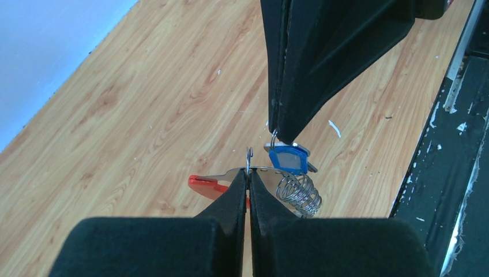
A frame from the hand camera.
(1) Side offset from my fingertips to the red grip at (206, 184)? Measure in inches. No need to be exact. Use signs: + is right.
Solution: -1
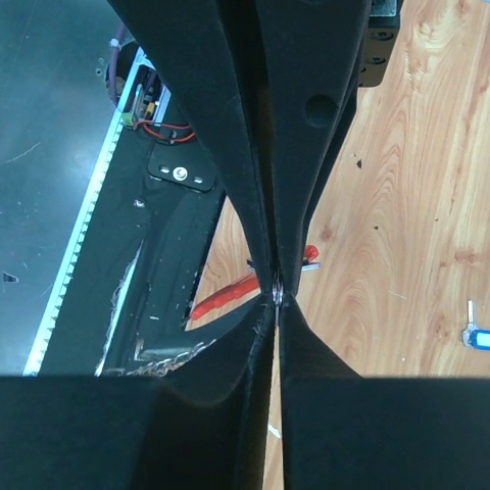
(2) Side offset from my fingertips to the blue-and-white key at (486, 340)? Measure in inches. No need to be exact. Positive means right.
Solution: 9
